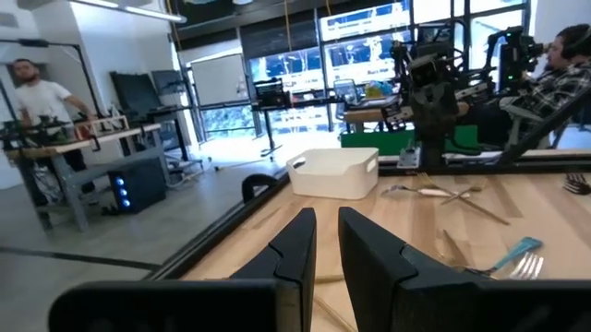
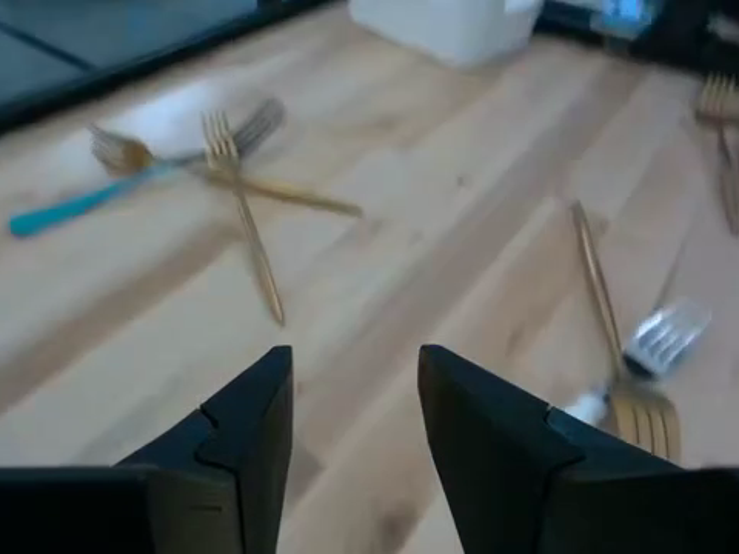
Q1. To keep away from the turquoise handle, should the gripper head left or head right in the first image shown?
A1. left

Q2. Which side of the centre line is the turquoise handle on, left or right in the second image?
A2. left

